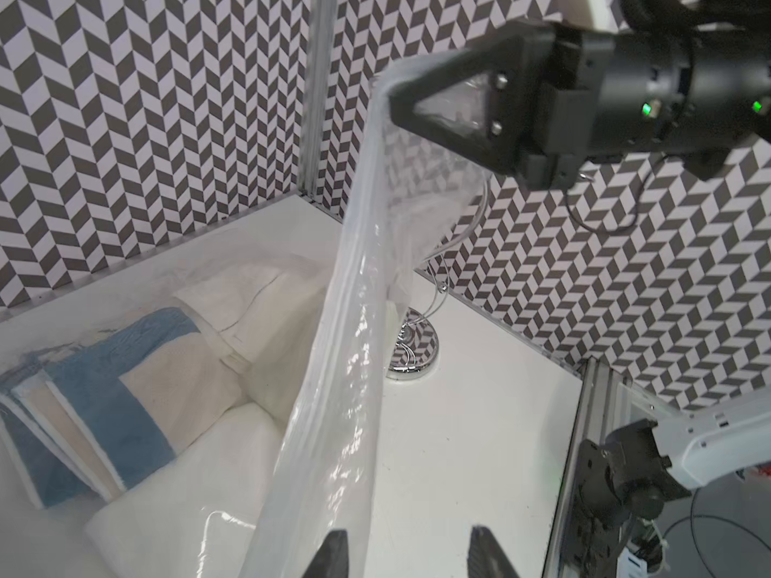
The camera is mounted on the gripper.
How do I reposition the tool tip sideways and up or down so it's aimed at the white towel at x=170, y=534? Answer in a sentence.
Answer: The sideways and vertical offset from the gripper's axis to the white towel at x=170, y=534 is 8.0 inches left and 9.3 inches down.
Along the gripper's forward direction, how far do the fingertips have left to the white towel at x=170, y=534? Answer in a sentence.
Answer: Moving straight along its axis, the tool tip reaches the level of the white towel at x=170, y=534 after 6.3 inches.
